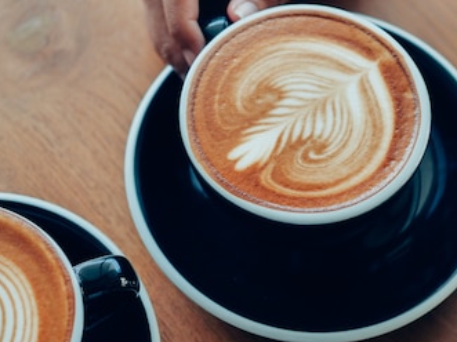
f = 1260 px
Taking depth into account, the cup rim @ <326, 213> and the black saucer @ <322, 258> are 43 millimetres apart.
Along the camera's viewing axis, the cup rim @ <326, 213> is 485 millimetres out.
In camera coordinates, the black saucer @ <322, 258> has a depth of 522 millimetres.
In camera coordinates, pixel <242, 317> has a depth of 505 millimetres.
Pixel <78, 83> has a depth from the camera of 589 millimetres.
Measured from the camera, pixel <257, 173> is 501 millimetres away.
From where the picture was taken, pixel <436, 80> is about 560 millimetres away.
